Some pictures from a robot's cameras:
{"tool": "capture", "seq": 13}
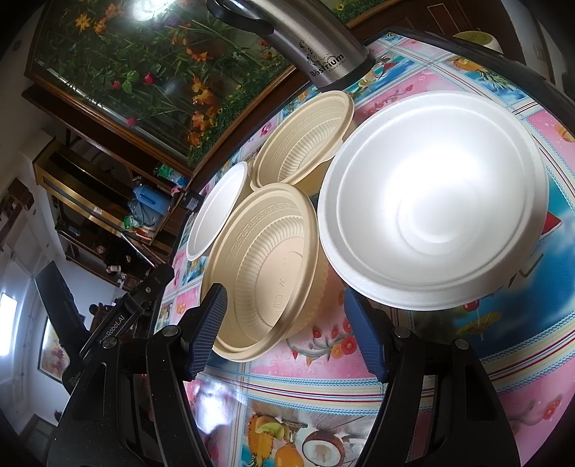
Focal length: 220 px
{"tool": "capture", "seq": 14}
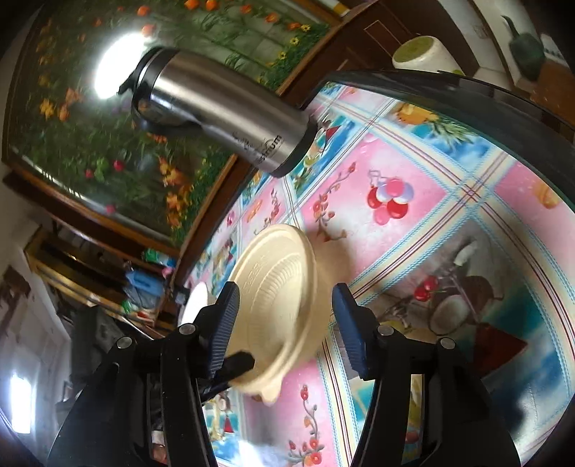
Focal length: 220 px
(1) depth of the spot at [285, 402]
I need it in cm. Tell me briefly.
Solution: The spot at [285, 402] sits 15.1 cm from the camera.
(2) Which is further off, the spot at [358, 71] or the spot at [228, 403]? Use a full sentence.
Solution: Out of the spot at [358, 71] and the spot at [228, 403], the one further from the camera is the spot at [358, 71].
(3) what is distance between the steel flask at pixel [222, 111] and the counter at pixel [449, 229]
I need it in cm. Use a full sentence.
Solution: The steel flask at pixel [222, 111] and the counter at pixel [449, 229] sit about 29.1 cm from each other.
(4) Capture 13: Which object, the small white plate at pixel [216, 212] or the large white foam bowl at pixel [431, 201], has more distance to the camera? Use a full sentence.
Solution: Between the small white plate at pixel [216, 212] and the large white foam bowl at pixel [431, 201], the object deeper in the scene is the small white plate.
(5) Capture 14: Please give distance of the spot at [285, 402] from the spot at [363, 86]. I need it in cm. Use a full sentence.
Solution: The estimated distance from the spot at [363, 86] to the spot at [285, 402] is 38.6 cm.
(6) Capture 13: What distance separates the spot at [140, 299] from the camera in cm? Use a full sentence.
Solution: As far as I can tell, the spot at [140, 299] is 13.7 cm from the camera.
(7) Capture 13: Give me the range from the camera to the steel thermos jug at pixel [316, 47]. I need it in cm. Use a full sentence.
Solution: As far as I can tell, the steel thermos jug at pixel [316, 47] is 24.1 cm from the camera.
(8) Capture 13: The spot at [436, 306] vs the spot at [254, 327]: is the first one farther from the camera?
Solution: No.
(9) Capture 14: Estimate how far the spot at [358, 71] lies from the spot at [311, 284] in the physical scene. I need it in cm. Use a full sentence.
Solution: Taking depth into account, the spot at [311, 284] and the spot at [358, 71] are 34.4 cm apart.
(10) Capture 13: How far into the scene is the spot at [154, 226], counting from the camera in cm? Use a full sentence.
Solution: From the lens, the spot at [154, 226] is about 175.9 cm away.
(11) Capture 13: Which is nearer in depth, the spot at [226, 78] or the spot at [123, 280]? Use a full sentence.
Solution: When the spot at [226, 78] and the spot at [123, 280] are compared by distance to the camera, the closer is the spot at [226, 78].
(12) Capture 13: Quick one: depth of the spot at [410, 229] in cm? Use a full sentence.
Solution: The range from the camera to the spot at [410, 229] is 12.5 cm.
